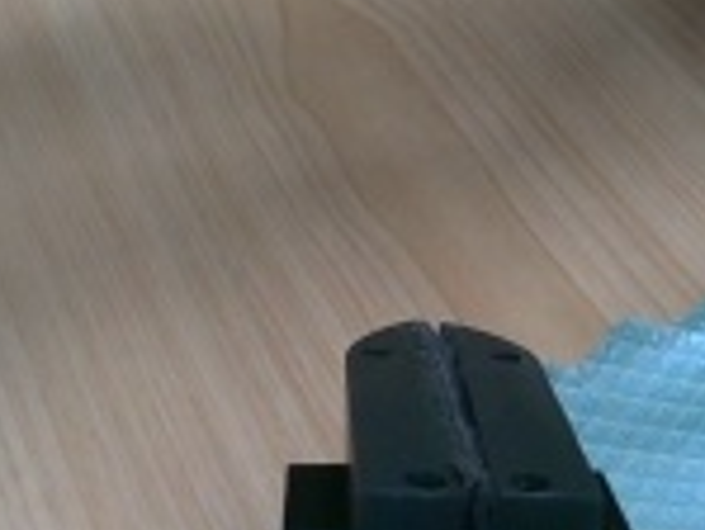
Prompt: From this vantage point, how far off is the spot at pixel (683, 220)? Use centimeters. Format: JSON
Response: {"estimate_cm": 17.4}

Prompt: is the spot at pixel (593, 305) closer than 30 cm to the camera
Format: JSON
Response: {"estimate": true}

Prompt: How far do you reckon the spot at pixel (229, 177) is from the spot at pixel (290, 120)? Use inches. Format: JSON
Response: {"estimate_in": 0.7}

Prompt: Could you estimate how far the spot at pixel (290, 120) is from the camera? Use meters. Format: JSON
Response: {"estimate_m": 0.191}

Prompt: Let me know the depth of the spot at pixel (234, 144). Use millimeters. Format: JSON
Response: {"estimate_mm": 188}

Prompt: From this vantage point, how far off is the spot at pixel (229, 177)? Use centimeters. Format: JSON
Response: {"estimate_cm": 18.3}

